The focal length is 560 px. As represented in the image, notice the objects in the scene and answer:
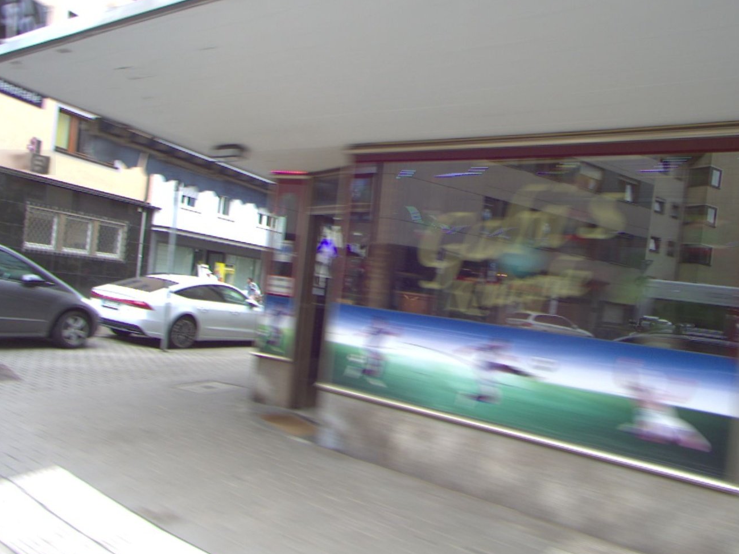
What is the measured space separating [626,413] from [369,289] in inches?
86.9

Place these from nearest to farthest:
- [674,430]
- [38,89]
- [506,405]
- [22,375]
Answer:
[674,430] < [506,405] < [38,89] < [22,375]

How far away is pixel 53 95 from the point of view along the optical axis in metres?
5.40

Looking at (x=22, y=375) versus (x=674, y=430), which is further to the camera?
(x=22, y=375)

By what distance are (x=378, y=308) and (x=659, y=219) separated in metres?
5.08

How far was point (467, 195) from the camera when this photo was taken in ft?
27.0

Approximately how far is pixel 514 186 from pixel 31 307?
24.0ft

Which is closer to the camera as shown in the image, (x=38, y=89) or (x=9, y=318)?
(x=38, y=89)

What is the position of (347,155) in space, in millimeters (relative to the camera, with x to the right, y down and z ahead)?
(-176, -979, 4791)

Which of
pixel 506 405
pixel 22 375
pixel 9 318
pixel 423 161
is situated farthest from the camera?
pixel 9 318

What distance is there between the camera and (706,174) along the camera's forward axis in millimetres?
3344

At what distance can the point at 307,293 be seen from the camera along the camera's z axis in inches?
260

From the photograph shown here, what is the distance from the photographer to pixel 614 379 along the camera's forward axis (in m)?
3.41

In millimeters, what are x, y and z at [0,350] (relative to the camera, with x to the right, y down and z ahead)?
(-5431, 1051, 8577)

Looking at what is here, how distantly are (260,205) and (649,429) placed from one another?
679cm

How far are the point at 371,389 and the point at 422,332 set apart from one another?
64 centimetres

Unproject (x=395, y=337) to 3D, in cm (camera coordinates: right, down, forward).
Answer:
(21, 45, 440)

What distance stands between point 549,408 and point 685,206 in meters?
5.32

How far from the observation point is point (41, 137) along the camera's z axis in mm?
19421

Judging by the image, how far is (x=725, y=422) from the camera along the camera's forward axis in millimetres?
3021

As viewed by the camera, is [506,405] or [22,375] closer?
[506,405]

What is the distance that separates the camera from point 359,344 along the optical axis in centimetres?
457

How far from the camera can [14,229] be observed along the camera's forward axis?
18.8 meters
